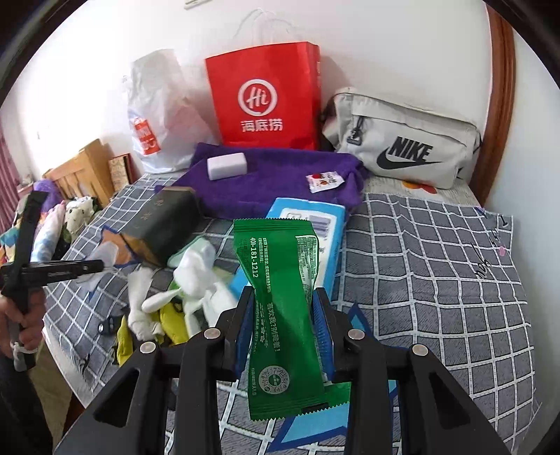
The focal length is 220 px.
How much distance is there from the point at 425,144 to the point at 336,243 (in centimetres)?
31.7

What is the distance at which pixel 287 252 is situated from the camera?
0.436 ft

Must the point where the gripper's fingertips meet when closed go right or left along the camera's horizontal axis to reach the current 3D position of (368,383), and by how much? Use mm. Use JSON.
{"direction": "right", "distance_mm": 25}

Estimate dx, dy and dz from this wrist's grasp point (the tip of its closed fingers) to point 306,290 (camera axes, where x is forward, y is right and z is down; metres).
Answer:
(-0.008, 0.012, -0.006)

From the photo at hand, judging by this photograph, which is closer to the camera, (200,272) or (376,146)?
(200,272)

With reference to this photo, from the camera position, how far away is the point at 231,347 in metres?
0.071

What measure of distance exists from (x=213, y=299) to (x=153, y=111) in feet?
1.463

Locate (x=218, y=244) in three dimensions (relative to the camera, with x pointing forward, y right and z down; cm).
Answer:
(30.6, -9.6, 0.9)

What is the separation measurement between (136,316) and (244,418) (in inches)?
5.88

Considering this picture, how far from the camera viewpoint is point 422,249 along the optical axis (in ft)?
0.876

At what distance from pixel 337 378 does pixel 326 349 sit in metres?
0.015

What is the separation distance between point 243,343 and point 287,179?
365 millimetres

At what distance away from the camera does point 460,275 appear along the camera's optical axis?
22.4 cm

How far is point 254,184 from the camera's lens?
0.403m

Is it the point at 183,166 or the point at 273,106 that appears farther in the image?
the point at 183,166

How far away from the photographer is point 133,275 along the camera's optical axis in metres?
0.211

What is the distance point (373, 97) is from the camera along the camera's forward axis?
329mm

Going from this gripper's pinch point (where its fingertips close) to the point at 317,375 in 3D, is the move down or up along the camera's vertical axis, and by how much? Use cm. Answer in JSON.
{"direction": "down", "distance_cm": 3.5}

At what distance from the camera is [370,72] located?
14.61 inches

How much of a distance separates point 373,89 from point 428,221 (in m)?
0.346

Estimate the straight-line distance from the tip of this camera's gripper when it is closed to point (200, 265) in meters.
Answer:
0.102

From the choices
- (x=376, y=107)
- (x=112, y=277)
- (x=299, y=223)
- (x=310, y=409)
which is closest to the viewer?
(x=310, y=409)

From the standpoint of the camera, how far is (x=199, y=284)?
16.9cm

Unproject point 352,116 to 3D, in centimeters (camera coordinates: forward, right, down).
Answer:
(37.2, 13.9, -24.8)

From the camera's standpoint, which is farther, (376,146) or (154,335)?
(376,146)

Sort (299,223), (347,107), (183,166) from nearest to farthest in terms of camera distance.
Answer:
(299,223) → (347,107) → (183,166)

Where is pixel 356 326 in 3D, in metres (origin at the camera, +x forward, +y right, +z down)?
(0.203, 0.075, 0.092)
